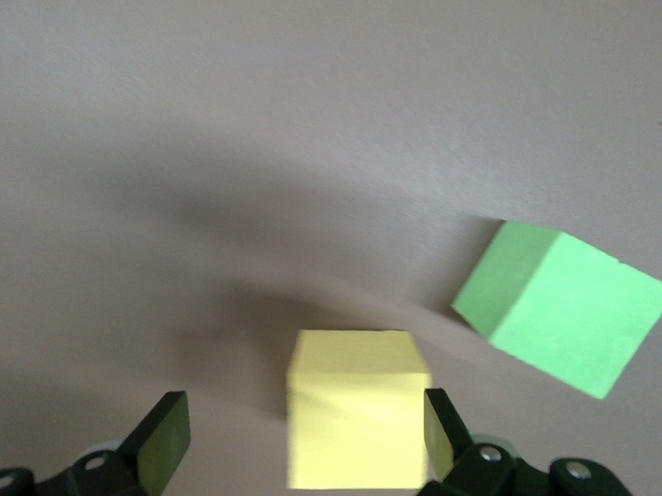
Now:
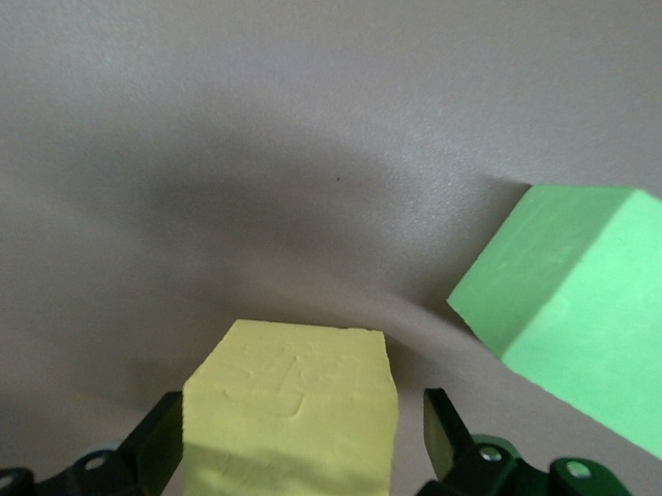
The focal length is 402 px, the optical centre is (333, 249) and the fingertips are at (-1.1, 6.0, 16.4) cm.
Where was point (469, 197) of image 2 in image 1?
[458, 230]
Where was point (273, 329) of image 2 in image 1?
[332, 334]
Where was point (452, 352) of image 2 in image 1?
[457, 342]
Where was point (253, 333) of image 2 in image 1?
[320, 338]
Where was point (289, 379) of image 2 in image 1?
[353, 366]
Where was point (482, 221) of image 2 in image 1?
[471, 247]
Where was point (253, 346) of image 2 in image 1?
[323, 347]
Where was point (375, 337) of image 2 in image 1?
[405, 335]
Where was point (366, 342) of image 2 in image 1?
[399, 339]
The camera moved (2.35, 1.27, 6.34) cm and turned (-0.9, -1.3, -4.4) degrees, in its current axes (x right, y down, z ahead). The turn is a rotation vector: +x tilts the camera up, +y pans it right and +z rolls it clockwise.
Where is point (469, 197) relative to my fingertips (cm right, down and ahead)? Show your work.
Same point in image 1: (458, 230)
Lens distortion: small
Without the rotation = (458, 230) rotated by (0.9, 1.3, 4.4) degrees = (470, 234)
Parallax in y = 234 - 197 = 37 px
Pixels from centre = 234 - 249 = -15 px
Depth = (focal length * move down - pixels from centre * move ahead) / parallax = (402 * 1.27 - (-15) * 6.34) / 37 = (510.54 - (-95.1)) / 37 = 605.64 / 37 = 16.4 cm
Right of the camera = (x - centre x) * depth / focal length = (469 - 333) * 16.4 / 402 = 5.5 cm
Down from the camera = (y - centre y) * depth / focal length = (197 - 249) * 16.4 / 402 = -2.1 cm
From the fingertips = (right, down, depth) - fingertips = (5.5, -2.1, 16.4) - (-1.1, 6.0, 16.4) = (6.6, -8.1, 0.0) cm
Between the fingers? no
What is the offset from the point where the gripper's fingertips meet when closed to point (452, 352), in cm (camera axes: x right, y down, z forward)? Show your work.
Same point in image 1: (457, 342)
Lens distortion: small
Without the rotation = (457, 342) rotated by (0.9, 1.3, 4.4) degrees = (459, 346)
Parallax in x = 459 - 452 = 7 px, too small to triangulate
Depth by eye: about 16.8 cm
Right of the camera = (x - centre x) * depth / focal length = (452 - 333) * 16.8 / 402 = 5.0 cm
Down from the camera = (y - centre y) * depth / focal length = (352 - 249) * 16.8 / 402 = 4.3 cm
From the fingertips = (right, down, depth) - fingertips = (5.0, 4.3, 16.8) - (-1.1, 6.0, 16.4) = (6.1, -1.7, 0.4) cm
Between the fingers? no
